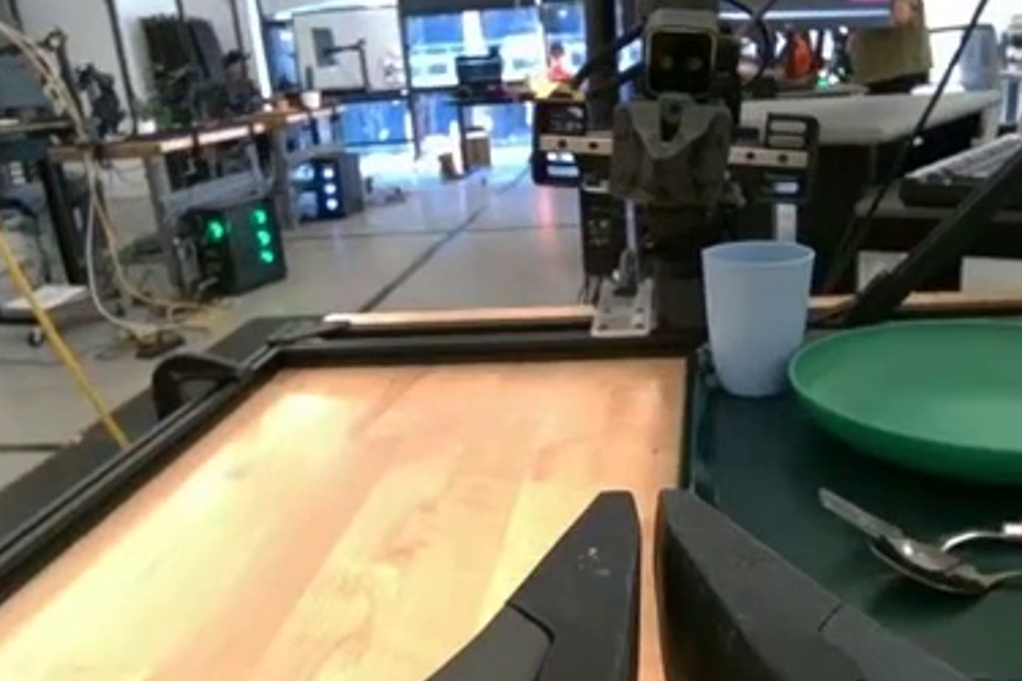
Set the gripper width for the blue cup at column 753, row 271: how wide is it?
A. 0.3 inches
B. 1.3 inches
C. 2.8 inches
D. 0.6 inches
C. 2.8 inches
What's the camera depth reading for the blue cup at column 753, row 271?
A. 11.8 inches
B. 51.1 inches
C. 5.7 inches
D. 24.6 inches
D. 24.6 inches
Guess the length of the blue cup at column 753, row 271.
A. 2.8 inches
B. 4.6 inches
B. 4.6 inches
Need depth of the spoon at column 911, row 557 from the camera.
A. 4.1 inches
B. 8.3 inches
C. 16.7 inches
C. 16.7 inches
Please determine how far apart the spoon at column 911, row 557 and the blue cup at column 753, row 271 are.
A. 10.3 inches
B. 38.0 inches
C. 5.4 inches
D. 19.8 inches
A. 10.3 inches
